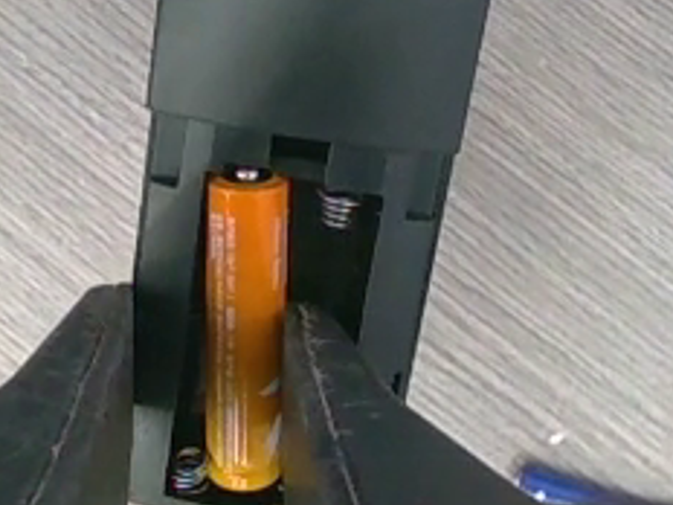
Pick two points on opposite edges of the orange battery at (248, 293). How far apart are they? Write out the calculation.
Physical size ~ 4.1 cm
Edge pixels: (248, 172), (248, 491)
Size in the image = 491 - 172 = 319 px
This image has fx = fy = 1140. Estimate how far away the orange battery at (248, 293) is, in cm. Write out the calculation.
Depth = focal length * physical size / size in the image = 1140 * 4.1 / 319 = 14.7 cm
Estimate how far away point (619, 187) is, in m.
0.296
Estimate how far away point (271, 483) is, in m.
0.145
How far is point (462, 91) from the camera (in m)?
0.132
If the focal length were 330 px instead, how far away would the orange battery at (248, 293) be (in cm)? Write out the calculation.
Depth = focal length * physical size / size in the image = 330 * 4.1 / 319 = 4.2 cm
